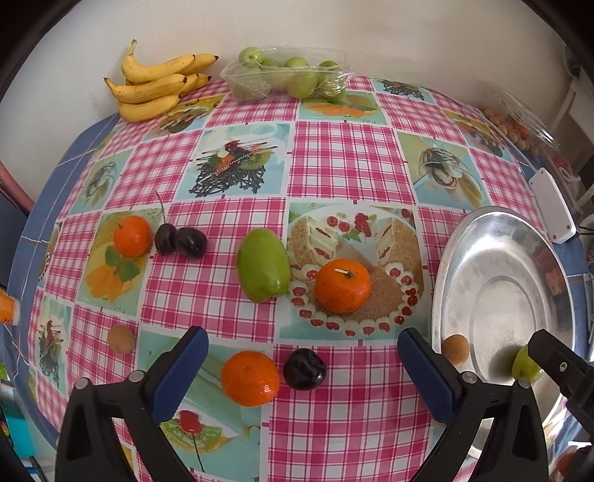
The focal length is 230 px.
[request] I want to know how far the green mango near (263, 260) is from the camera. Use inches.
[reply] 5.6 in
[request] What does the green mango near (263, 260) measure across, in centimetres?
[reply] 3.4 cm
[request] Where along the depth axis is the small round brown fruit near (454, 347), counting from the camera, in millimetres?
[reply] 125 mm
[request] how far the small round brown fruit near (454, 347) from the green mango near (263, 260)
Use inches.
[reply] 5.8 in
